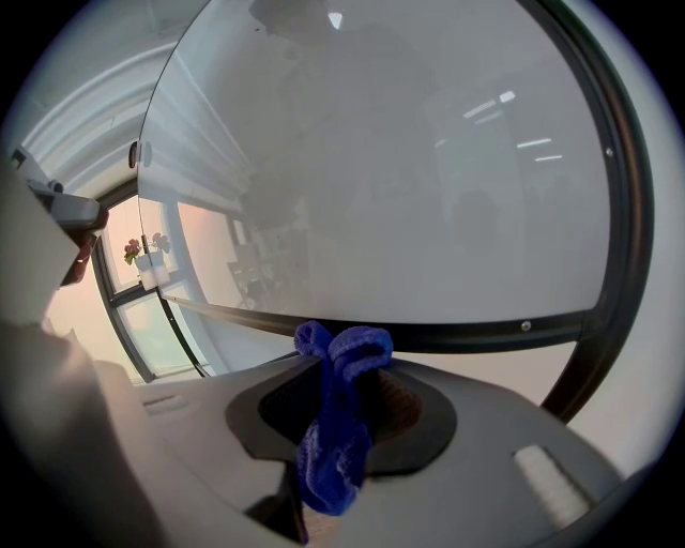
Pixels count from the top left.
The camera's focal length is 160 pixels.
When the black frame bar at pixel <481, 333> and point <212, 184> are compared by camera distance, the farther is point <212, 184>.
